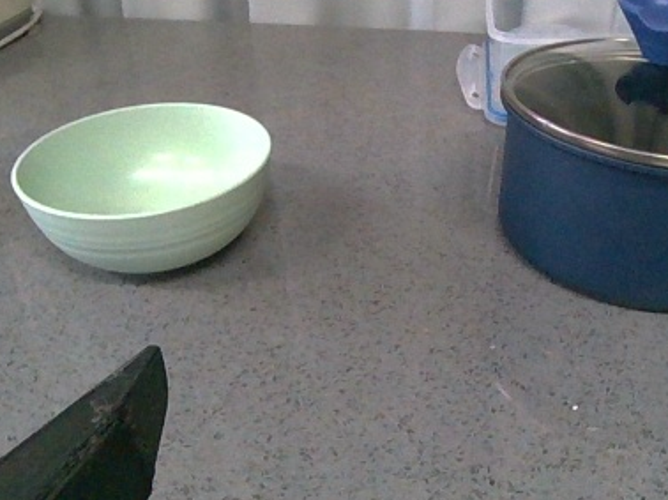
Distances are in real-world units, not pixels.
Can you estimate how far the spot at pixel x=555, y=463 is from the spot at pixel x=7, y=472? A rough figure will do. A straight line from the spot at pixel x=7, y=472 to the spot at pixel x=555, y=463 would be 10 inches long.
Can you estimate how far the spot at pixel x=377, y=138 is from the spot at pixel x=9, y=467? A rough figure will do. A straight line from the spot at pixel x=9, y=467 to the spot at pixel x=377, y=138 would be 19 inches long.
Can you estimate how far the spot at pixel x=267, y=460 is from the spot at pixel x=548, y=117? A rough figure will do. A straight line from the spot at pixel x=548, y=117 to the spot at pixel x=267, y=460 would be 8 inches long.
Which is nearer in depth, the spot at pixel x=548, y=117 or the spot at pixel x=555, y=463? The nearer to the camera, of the spot at pixel x=548, y=117 and the spot at pixel x=555, y=463, is the spot at pixel x=555, y=463.
